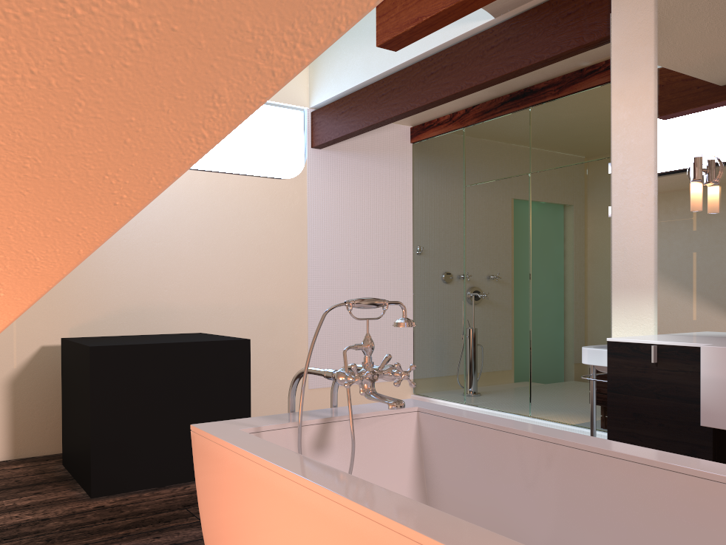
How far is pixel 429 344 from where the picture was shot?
5636mm

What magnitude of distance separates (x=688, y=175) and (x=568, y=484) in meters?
1.60

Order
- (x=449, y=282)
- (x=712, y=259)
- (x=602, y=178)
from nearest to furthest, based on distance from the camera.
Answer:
(x=712, y=259), (x=602, y=178), (x=449, y=282)

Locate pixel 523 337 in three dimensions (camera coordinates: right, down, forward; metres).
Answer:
(1.17, 0.47, 4.75)

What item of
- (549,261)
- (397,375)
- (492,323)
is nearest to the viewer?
(397,375)

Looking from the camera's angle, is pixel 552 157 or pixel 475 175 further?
pixel 475 175

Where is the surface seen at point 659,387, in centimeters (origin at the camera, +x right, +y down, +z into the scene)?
(108, 42, 237)

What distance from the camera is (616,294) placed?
294cm

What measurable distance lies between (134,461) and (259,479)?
219cm

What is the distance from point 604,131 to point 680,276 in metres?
1.84

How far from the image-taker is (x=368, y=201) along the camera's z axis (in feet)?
18.4

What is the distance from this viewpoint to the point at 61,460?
4024 mm

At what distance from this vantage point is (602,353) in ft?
10.4

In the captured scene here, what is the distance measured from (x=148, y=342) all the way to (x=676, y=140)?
8.93ft

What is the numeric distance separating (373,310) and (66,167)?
5.04m

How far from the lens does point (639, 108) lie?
2898 millimetres

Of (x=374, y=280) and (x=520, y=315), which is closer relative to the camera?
(x=520, y=315)

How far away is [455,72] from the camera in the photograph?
155 inches

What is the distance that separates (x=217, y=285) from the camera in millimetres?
4816

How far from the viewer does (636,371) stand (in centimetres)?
244

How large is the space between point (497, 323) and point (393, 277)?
1114 millimetres

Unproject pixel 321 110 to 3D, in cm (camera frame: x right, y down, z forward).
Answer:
(-33, -127, 521)
